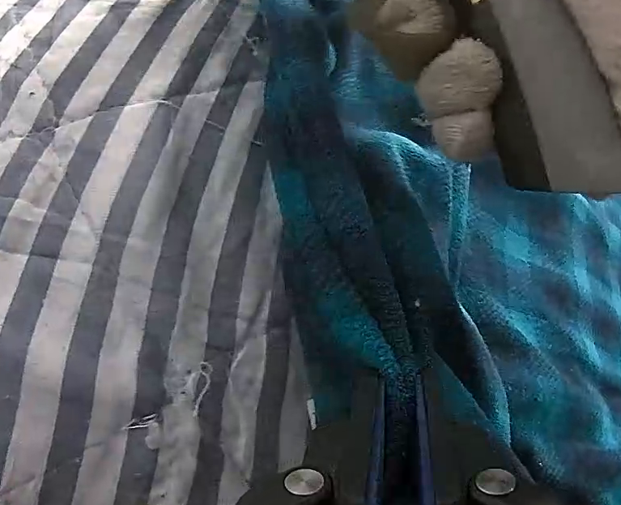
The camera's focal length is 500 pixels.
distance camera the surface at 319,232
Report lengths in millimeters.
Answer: around 160 millimeters
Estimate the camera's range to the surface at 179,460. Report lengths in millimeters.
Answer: around 139 millimeters
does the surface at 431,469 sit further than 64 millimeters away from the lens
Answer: yes
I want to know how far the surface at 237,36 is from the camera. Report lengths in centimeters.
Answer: around 22.3 centimeters
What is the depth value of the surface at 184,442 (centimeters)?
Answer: around 14.3 centimeters
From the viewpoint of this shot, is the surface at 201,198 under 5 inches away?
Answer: no
